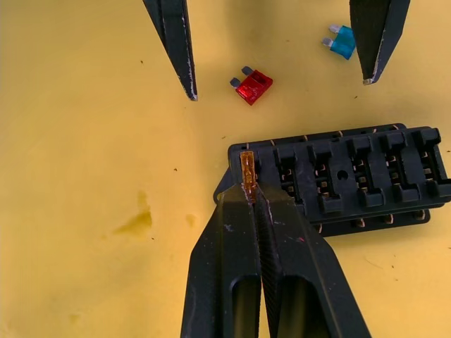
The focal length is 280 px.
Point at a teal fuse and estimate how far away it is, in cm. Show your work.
Position in the image: (343, 40)
Edge pixels: (334, 52), (348, 27)
Size in the image = sqrt((348 - 334)^2 + (52 - 27)^2) = 29 px
Physical size ≈ 1.8 cm
Distance = focal length * physical size / size in the image = 280 * 1.8 / 29 = 17.4 cm
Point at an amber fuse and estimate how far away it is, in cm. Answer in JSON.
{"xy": [246, 170], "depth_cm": 11.3}
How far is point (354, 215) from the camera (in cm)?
13.0
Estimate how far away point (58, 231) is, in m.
0.145
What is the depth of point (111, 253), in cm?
14.4
